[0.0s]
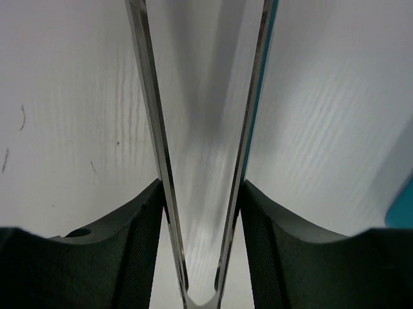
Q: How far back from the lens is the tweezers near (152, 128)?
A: The camera is separated from the tweezers near (152, 128) by 6.6 inches.
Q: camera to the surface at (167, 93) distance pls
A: Seen from the camera, the surface at (167, 93) lies at a depth of 6.1 inches.
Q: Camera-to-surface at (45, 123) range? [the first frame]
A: The depth at the surface at (45, 123) is 6.7 inches.
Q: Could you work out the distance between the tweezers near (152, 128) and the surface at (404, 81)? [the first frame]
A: The estimated distance from the surface at (404, 81) to the tweezers near (152, 128) is 6.0 inches.
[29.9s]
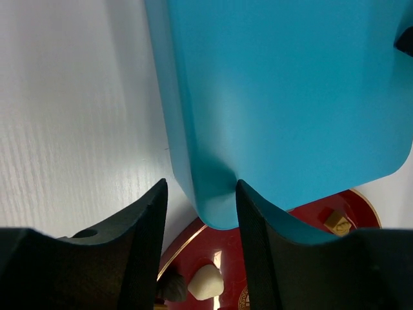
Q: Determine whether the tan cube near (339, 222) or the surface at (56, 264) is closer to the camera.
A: In the depth comparison of the tan cube near (339, 222) and the surface at (56, 264), the closer one is the surface at (56, 264).
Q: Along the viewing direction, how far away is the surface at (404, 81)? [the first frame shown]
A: The z-distance from the camera to the surface at (404, 81) is 5.7 inches.
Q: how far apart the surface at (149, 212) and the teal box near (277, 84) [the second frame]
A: The teal box near (277, 84) lies at a distance from the surface at (149, 212) of about 3.9 inches.
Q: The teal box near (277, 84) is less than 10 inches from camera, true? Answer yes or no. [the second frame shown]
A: Yes
